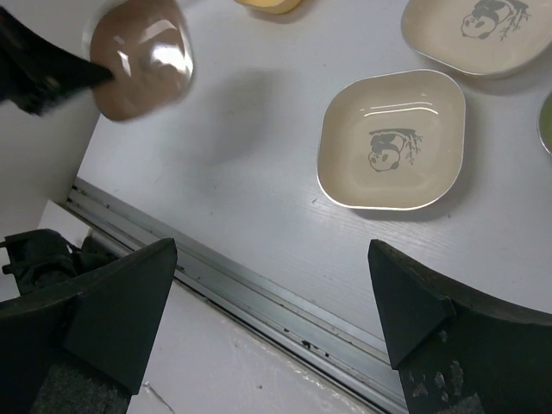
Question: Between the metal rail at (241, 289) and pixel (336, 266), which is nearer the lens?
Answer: pixel (336, 266)

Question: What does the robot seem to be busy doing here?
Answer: Moving or sorting dishes

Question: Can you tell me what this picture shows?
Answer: A white tabletop holds cream dishes with panda drawings while a dark gripper at the upper left holds a brownish dish, and the dark jaws of another gripper show at the bottom.

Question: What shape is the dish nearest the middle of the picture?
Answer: It is a square with rounded corners.

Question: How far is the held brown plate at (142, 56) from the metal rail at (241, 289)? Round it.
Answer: ~12 inches

